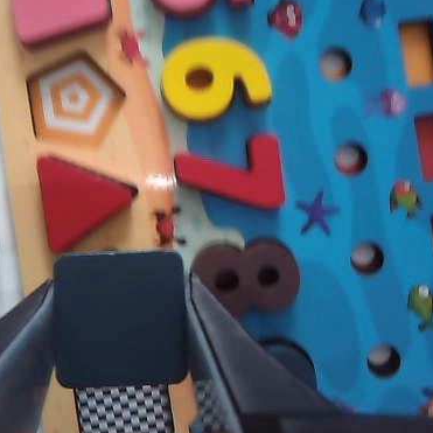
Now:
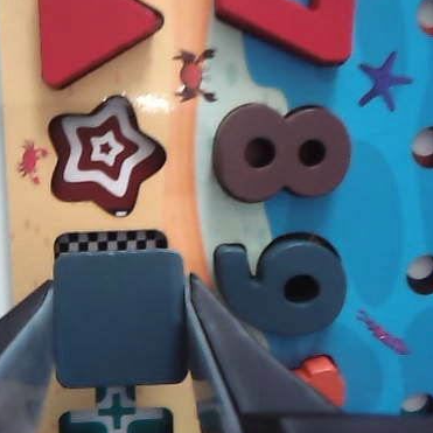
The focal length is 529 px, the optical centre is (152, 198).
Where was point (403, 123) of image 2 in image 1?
[339, 243]
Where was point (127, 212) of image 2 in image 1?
hidden
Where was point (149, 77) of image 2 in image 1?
[132, 233]
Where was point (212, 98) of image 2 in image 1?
[184, 242]
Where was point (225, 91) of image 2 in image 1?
[194, 235]
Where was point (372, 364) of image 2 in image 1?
out of view
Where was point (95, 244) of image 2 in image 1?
hidden
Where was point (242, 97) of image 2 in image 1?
[207, 238]
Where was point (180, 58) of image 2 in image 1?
[154, 216]
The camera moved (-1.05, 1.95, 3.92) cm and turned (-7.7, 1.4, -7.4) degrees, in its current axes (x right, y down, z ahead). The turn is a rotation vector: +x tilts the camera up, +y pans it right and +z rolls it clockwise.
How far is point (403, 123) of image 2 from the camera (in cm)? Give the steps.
In image 1: (339, 243)
Lens distortion: small
With the camera's turn undone = (339, 243) rotated by (7.7, -1.4, 7.4) degrees = (321, 194)
Shift in x = 321 − 403 = -82 px
Pixels from centre = 321 − 152 = 169 px
Depth = (focal length × move right − pixels from centre × move ahead) ÷ shift = (529 × (-1.05) − 169 × 3.92) ÷ (-82) = (-555.45 − 662.48) ÷ (-82) = -1217.93 ÷ (-82) = 14.9 cm
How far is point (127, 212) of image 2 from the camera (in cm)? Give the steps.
In image 1: hidden, so can't triangulate
Depth ≈ 15.1 cm
